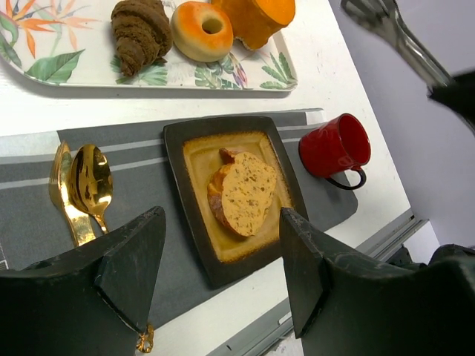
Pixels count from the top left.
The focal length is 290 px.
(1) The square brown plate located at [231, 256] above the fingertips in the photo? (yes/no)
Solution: No.
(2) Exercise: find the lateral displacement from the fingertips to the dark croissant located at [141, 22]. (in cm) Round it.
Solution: It comes to 10 centimetres to the left.
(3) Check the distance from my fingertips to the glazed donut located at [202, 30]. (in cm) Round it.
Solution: approx 33 centimetres
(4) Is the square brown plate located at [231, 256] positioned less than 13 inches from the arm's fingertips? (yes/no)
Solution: Yes
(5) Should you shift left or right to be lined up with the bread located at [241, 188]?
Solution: From what I can see, right.
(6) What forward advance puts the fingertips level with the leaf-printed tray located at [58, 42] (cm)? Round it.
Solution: I'd say 22 centimetres.
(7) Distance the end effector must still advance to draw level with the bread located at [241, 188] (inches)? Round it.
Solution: Approximately 6 inches.
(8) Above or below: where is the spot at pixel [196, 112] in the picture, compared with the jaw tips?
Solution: In the picture, the spot at pixel [196, 112] is above the jaw tips.
